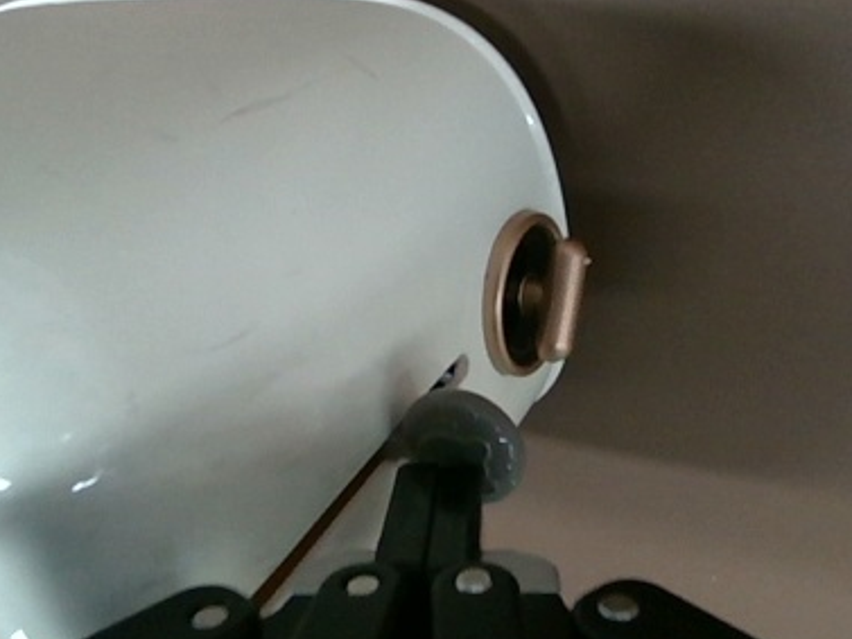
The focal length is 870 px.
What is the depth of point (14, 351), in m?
0.12
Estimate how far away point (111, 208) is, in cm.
14.0
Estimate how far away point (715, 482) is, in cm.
26.6
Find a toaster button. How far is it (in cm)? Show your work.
Position in the image: (563, 301)
Edges: (518, 373), (546, 215)
Apparent span = √((546 − 518)² + (373 − 215)²) = 160 px
Actual span ≈ 3.8 cm
Depth = focal length × actual span / apparent span = 870 × 3.8 / 160 = 20.7 cm
